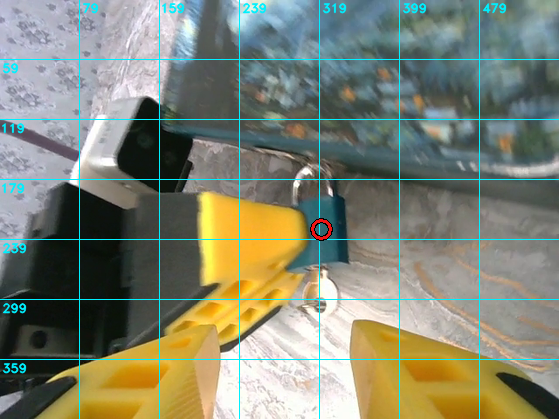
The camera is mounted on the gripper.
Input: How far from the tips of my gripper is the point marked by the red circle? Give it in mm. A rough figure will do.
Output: About 40 mm straight-line.
